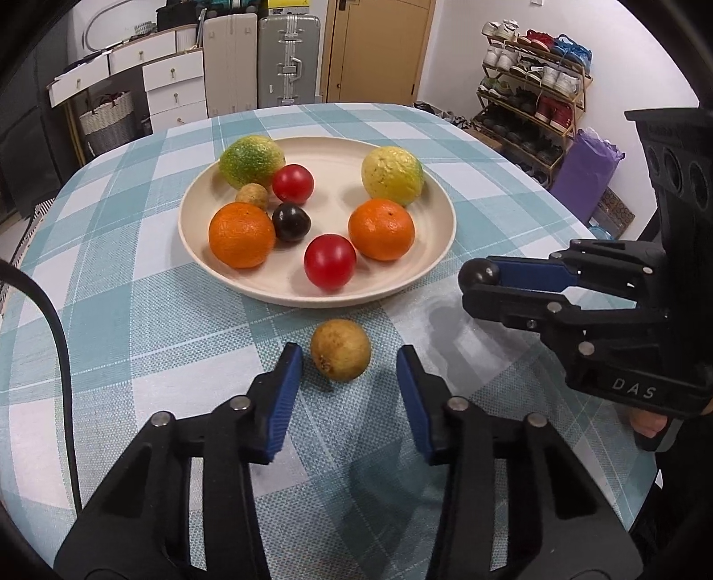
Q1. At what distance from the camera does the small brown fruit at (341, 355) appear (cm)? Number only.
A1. 13.5

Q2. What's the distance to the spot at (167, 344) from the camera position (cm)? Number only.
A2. 15.2

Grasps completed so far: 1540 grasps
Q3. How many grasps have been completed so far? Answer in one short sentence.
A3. 1540 grasps have been completed so far.

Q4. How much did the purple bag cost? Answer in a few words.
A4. Can't tell from the photo.

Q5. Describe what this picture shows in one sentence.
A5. Black grippers are around a table with a checked cloth, where a small brown round fruit sits in front of a plate of colourful fruit, with a shoe rack and suitcases in the background.

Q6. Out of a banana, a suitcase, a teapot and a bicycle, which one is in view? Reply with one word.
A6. Suitcase

